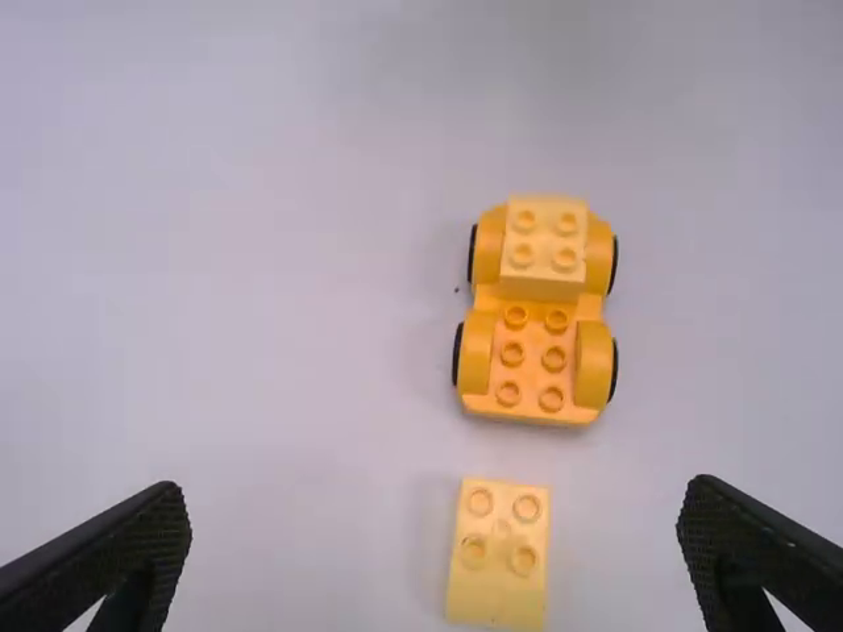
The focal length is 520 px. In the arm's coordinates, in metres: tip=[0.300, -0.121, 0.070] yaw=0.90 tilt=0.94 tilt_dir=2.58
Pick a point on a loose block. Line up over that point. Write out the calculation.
Loose block: pixel (499, 568)
Where the gripper would land: (473, 543)
Error right in the picture ≈ 0.008 m
Error up in the picture ≈ -0.007 m
Picture right, in the arm's axes = (cos(yaw), sin(yaw)) = (cos(0.90), sin(0.90)) = (0.622, 0.783)
Picture up, in the arm's axes = (-sin(yaw), cos(yaw)) = (-0.783, 0.622)
Move = error right × picture right + error up × picture up = 0.008 × (0.622, 0.783) + (-0.007) × (-0.783, 0.622) = (0.010, 0.002) m
New position = tip + move = (0.300, -0.121) + (0.010, 0.002) = (0.310, -0.119) m
Distance to move = √(0.010² + 0.002²) = 0.010 m
Lined up already (within 0.02 m)? 0.010 < 0.02, so yes
